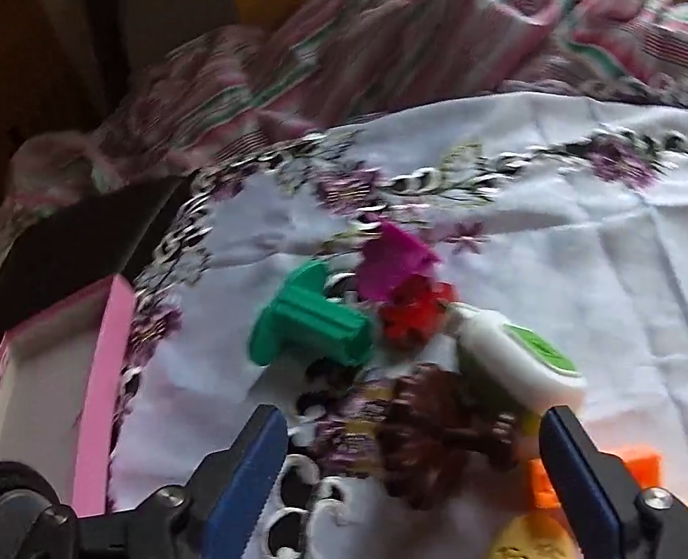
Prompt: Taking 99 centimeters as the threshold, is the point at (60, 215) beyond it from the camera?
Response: no

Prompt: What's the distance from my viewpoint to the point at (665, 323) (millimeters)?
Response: That's 191 millimeters.

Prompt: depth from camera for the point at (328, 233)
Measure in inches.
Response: Somewhere near 12.8 inches.

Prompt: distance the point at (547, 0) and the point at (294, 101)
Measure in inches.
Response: About 15.3 inches apart.

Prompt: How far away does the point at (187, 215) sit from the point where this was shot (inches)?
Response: Depth: 16.0 inches.

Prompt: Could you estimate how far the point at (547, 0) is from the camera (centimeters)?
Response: Looks like 40.8 centimeters.

